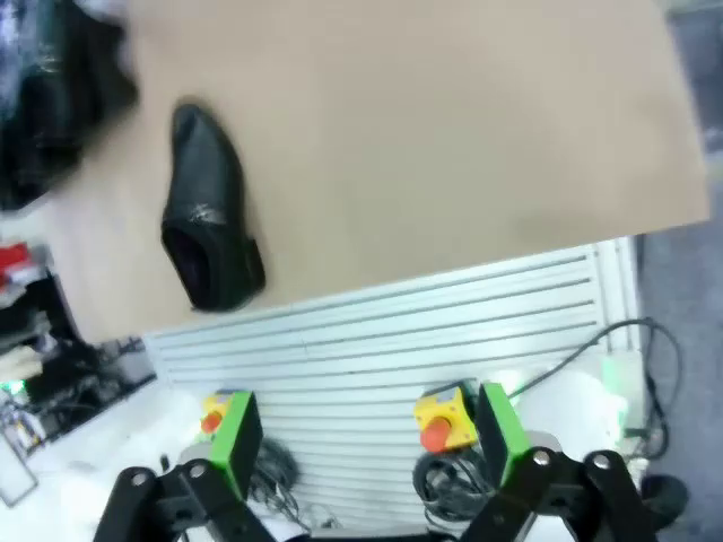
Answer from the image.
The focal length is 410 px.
[request] Hey, which is nearer the camera, pixel (x=530, y=127) or pixel (x=33, y=333)? Format: JSON
[reply] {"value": "pixel (x=530, y=127)"}
[request] Compute the norm of the vector from pixel (x=251, y=332) to pixel (x=25, y=435). [millimetres] Format: JSON
[reply] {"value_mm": 2821}
[request] Please report the distance between the lens and pixel (x=652, y=113). [millimetres] Format: JSON
[reply] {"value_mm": 279}
